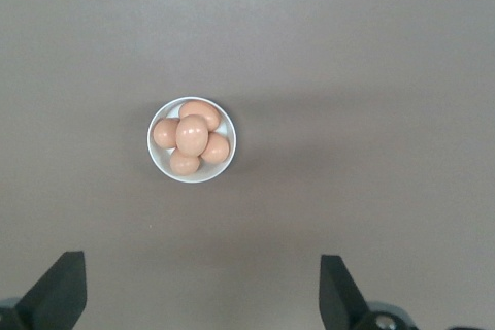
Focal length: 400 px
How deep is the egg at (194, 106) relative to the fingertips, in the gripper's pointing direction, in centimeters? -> 37.8 centimeters
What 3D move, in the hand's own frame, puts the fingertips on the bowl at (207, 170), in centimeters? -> left: 2.0 centimeters, then down: 5.8 centimeters, then forward: 38.8 centimeters
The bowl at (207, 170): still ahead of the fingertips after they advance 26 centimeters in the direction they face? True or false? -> true
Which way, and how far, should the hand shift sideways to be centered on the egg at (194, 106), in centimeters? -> left: 3.7 centimeters
